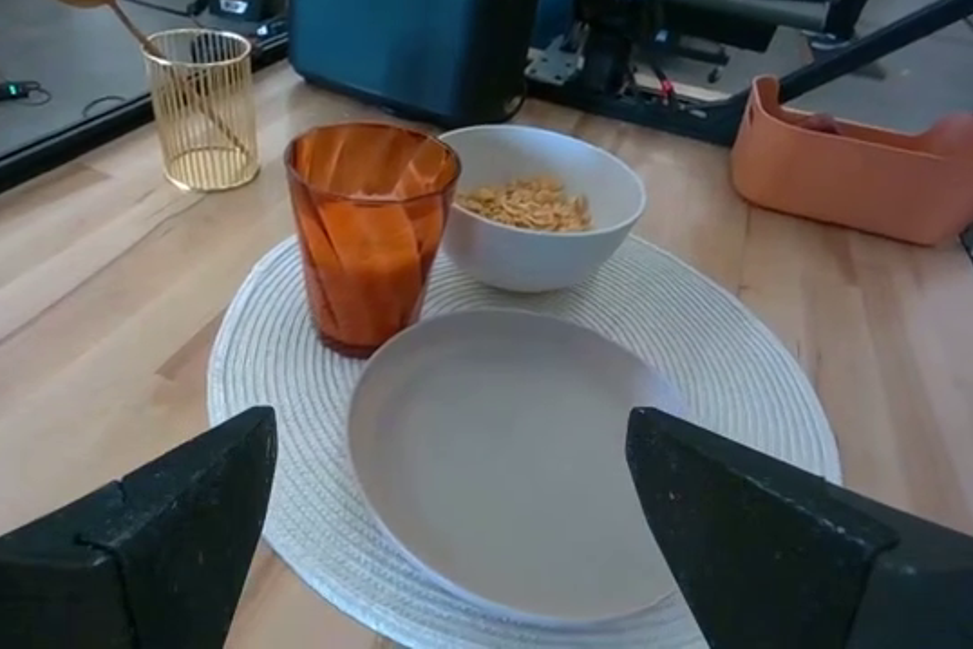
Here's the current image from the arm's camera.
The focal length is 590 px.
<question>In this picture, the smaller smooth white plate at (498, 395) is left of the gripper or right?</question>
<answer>right</answer>
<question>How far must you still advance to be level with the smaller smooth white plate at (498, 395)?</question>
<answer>7.9 in</answer>
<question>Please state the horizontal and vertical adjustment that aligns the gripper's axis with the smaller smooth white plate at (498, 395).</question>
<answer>right 1.7 in / down 3.6 in</answer>
